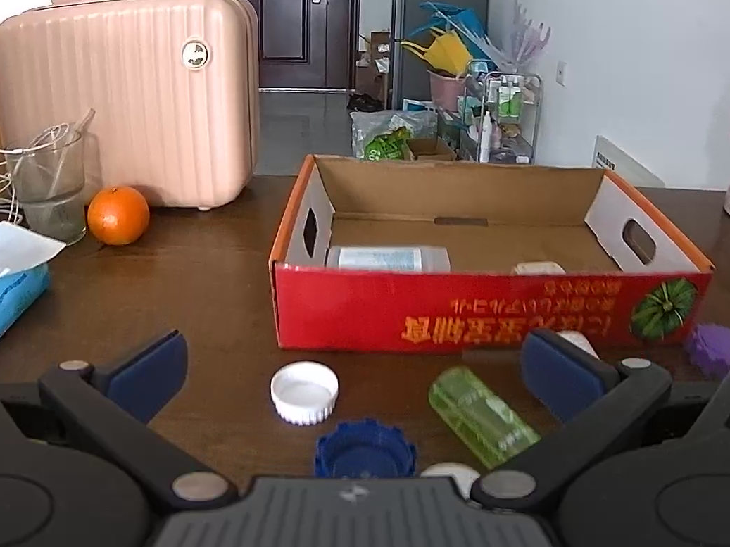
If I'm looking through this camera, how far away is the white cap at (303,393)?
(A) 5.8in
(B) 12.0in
(B)
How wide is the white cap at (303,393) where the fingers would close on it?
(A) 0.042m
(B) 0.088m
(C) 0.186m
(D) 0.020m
(A)
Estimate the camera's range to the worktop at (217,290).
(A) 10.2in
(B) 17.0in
(B)
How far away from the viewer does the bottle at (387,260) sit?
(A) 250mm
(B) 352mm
(B)
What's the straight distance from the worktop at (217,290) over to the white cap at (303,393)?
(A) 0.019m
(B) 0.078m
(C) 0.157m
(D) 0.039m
(C)
